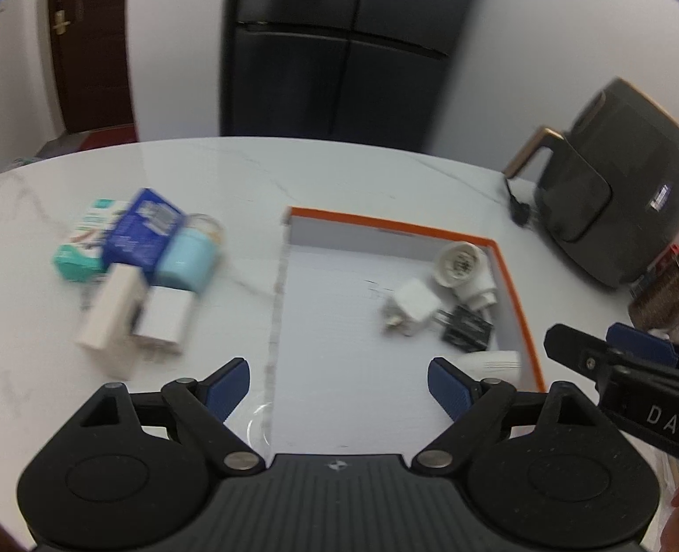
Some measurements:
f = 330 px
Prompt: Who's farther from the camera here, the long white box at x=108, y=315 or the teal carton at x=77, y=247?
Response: the teal carton

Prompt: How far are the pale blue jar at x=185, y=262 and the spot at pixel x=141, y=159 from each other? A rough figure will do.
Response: approximately 28 centimetres

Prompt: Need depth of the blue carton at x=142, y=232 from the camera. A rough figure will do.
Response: approximately 27 centimetres

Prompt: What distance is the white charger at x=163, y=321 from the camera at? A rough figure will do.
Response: approximately 24 centimetres

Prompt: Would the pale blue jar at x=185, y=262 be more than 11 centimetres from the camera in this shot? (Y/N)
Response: Y

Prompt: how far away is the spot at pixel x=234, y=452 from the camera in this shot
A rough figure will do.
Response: approximately 6 centimetres

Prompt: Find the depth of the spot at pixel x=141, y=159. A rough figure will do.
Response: approximately 41 centimetres

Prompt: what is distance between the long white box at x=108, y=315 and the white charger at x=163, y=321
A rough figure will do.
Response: approximately 5 centimetres

